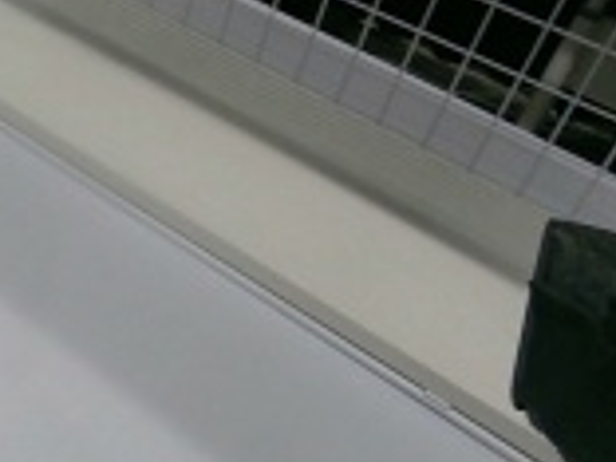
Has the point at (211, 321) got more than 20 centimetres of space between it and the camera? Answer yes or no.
Yes
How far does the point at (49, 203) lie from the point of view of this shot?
Around 34.8 centimetres
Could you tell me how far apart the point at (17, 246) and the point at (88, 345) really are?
Around 5.6 centimetres
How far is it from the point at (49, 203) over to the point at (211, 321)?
Around 8.8 centimetres
